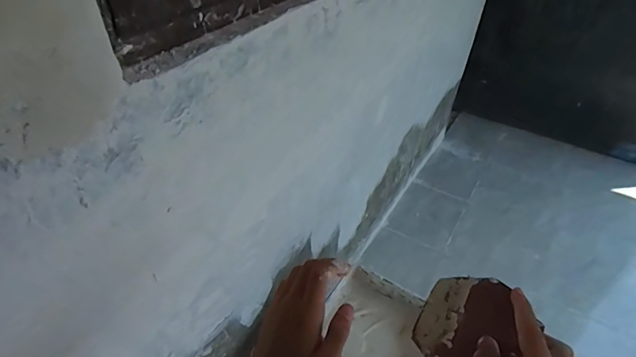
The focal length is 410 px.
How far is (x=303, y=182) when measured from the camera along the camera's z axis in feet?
3.120

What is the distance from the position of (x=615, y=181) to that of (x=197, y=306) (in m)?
2.303

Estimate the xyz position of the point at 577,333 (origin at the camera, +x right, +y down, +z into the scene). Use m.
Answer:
(0.927, 0.554, 1.463)

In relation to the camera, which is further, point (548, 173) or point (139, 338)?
point (548, 173)

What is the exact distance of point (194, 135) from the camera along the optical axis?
1.879 ft

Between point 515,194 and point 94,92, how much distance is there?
6.958 ft

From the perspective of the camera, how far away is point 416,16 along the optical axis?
1.182 m

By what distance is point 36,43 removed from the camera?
1.190 feet

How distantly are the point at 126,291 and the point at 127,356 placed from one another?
0.147 metres

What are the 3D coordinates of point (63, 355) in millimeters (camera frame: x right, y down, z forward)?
(-332, 231, 523)

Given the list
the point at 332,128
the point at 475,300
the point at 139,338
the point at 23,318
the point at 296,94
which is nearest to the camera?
the point at 475,300

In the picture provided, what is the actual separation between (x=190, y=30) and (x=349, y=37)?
40.7cm

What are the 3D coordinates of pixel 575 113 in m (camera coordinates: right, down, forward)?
(1.346, -0.340, 2.181)

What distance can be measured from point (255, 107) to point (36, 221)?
0.353 meters

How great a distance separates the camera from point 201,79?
54.2 cm

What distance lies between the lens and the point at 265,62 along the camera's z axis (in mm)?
647

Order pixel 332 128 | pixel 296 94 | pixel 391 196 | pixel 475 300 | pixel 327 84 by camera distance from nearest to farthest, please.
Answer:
pixel 475 300, pixel 296 94, pixel 327 84, pixel 332 128, pixel 391 196

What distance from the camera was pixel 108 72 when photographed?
42.8 cm

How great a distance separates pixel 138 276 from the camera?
1.919 ft

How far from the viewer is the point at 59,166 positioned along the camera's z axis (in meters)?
0.416

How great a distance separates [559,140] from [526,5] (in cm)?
78.9

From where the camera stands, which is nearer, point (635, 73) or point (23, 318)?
point (23, 318)

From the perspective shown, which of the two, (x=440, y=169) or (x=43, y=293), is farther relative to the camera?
(x=440, y=169)
